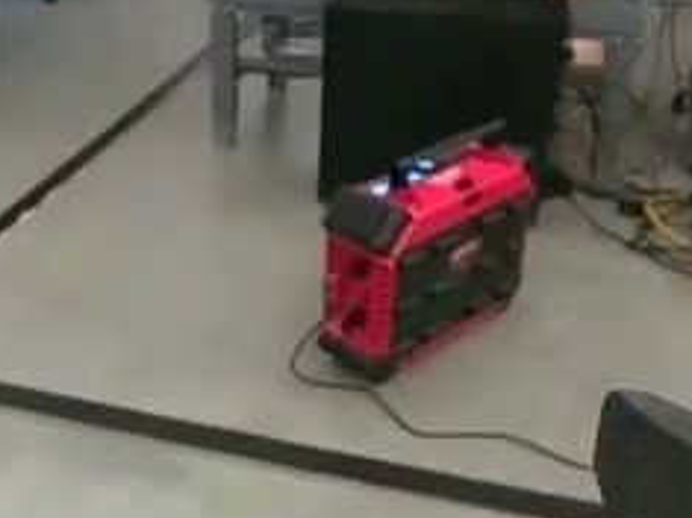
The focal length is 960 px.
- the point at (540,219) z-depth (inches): 106.8
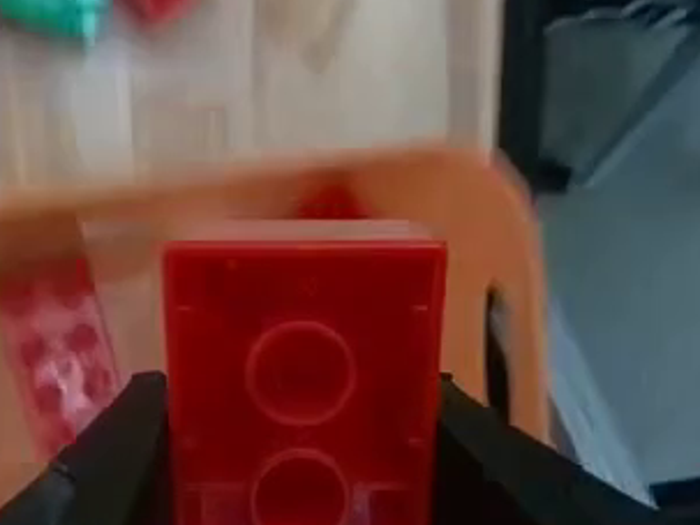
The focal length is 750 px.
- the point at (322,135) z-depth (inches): 10.9
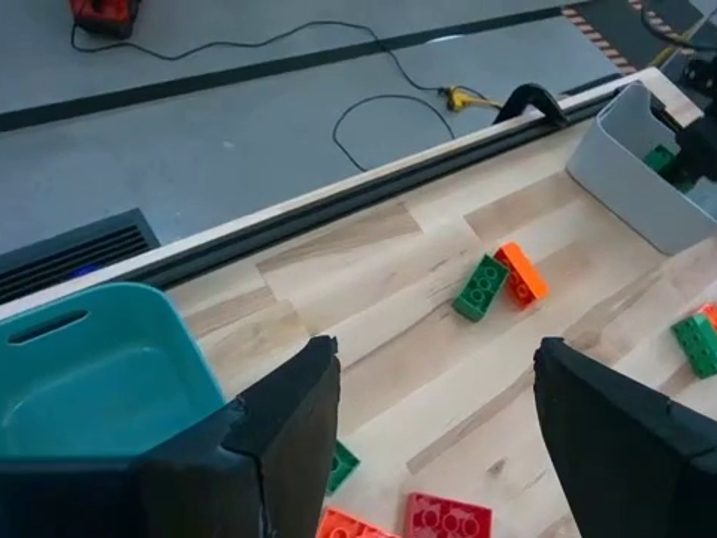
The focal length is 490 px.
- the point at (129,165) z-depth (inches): 58.2
